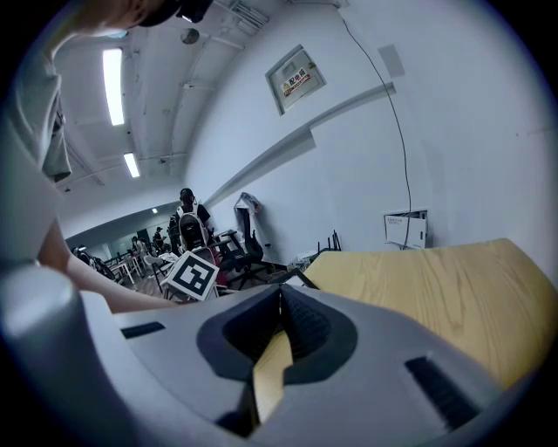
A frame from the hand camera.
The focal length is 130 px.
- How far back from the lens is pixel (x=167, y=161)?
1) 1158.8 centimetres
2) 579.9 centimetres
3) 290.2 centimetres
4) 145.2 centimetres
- 3) 290.2 centimetres
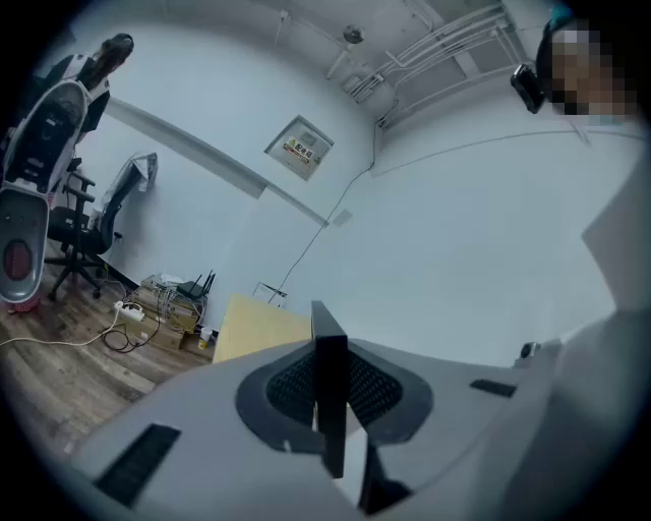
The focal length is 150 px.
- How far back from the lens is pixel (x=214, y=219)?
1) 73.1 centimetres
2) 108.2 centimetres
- 2) 108.2 centimetres
